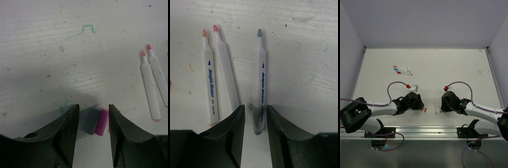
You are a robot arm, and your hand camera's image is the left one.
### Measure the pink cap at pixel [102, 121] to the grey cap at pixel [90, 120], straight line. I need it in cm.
Approx. 1.4cm

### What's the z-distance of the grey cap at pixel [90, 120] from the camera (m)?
Approx. 0.161m

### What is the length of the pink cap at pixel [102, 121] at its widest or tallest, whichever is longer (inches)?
Approx. 1.2in

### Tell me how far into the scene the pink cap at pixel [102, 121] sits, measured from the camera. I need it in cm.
Approx. 16.0cm

